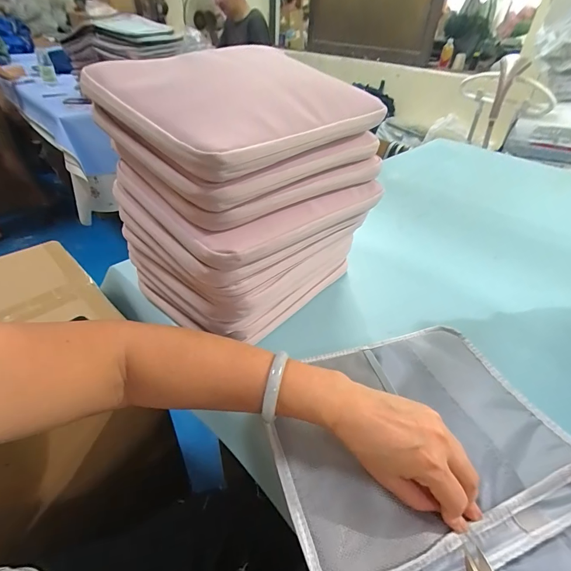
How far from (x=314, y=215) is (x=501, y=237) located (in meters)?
0.559

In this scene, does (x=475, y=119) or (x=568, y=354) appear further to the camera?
(x=475, y=119)

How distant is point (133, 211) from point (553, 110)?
1.815 metres

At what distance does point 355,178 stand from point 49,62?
1.615 metres

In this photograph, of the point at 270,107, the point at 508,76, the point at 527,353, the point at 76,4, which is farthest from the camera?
the point at 76,4

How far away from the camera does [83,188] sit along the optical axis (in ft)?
4.193

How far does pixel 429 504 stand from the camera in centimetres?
29.5

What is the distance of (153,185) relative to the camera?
343 mm

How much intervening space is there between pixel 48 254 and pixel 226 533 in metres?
0.535

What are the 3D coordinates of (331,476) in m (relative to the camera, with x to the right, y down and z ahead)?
(0.042, 0.175, 0.317)

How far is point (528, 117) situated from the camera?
1537 mm

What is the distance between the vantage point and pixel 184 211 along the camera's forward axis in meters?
0.323

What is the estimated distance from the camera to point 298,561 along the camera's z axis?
455mm

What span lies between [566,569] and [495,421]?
126 mm

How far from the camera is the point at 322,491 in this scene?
0.307 metres

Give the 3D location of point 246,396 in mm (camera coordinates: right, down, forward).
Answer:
(-34, 98, 308)

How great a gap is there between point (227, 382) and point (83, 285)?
40.5 centimetres

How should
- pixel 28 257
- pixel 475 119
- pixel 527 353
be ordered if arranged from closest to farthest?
pixel 527 353
pixel 28 257
pixel 475 119

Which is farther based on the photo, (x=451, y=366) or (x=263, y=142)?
(x=451, y=366)

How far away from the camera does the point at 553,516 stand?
29.7 centimetres

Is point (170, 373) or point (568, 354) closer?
point (170, 373)

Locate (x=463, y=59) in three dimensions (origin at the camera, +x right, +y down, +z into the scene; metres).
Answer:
(1.134, -1.440, 2.213)

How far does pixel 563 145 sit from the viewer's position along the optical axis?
1.462 m
